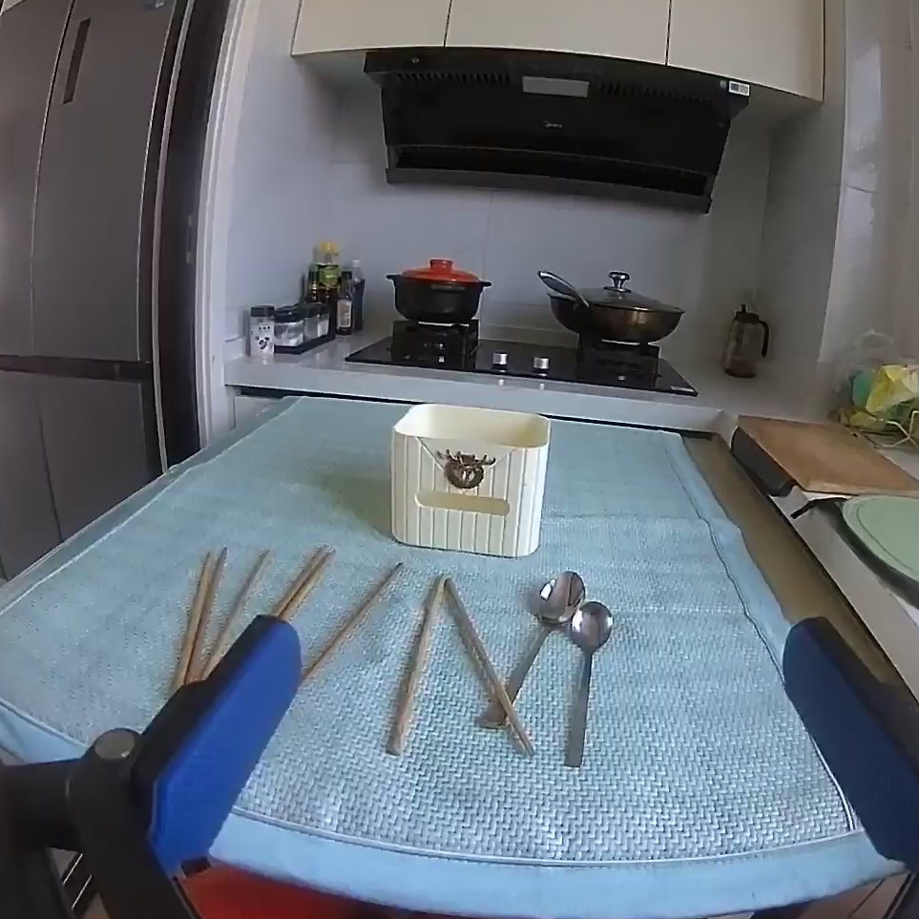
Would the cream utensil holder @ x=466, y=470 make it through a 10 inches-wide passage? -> yep
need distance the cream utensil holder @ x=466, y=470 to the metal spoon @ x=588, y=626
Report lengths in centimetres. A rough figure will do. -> Close to 20 centimetres.
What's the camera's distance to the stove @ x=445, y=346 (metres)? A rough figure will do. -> Around 1.34 metres.
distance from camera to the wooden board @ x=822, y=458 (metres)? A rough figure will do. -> 0.79 metres from the camera.
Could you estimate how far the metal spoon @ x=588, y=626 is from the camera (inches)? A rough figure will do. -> The metal spoon @ x=588, y=626 sits about 19 inches away.
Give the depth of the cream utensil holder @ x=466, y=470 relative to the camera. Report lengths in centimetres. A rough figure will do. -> Close to 59 centimetres.
